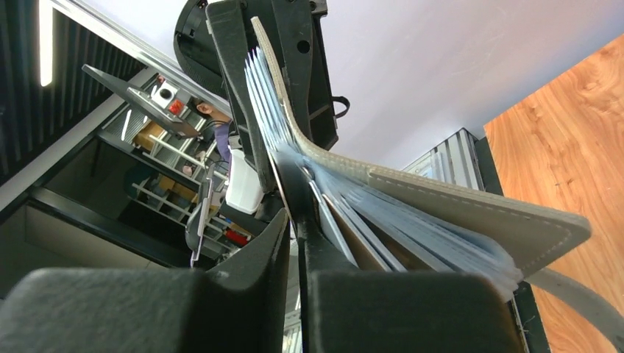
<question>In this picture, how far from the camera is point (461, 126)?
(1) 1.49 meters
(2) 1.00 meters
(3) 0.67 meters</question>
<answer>3</answer>
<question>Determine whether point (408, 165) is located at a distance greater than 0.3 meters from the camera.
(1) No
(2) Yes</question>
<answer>2</answer>
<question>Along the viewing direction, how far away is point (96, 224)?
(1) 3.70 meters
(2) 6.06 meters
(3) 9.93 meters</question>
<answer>1</answer>
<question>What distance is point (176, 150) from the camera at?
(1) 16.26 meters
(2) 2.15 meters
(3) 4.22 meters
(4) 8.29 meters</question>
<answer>3</answer>
